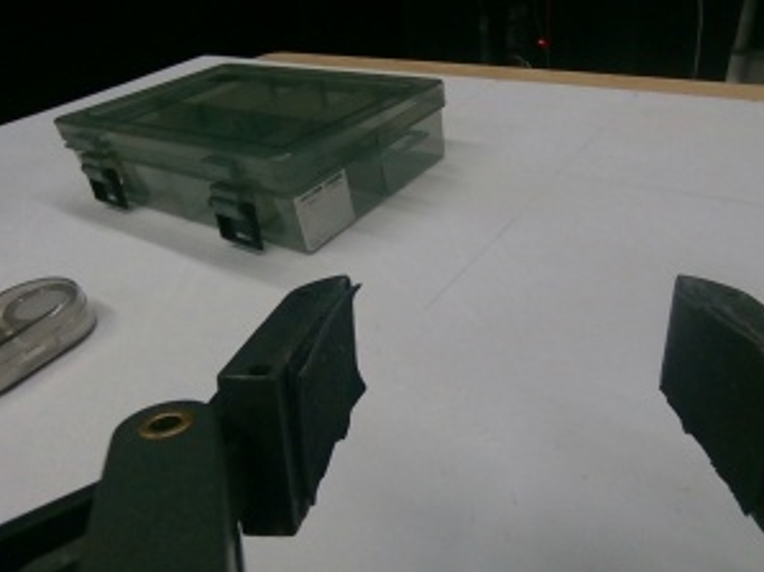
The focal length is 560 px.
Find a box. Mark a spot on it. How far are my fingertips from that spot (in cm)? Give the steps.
Where the fingertips would meet: pixel (510, 333), depth ≈ 11.2 cm
Box: pixel (267, 151), depth ≈ 24.9 cm
Forward = object depth − fingertip depth = 24.9 − 11.2 = 13.7 cm
Right of the fingertips ≈ -9.9 cm
Down from the fingertips ≈ -7.4 cm
Straight-line distance = √(forward² + right² + down²) = √(13.7² + (-9.9)² + (-7.4)²) = 18.5 cm
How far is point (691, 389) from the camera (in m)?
0.094
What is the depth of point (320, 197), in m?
0.263
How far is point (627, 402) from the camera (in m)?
0.183
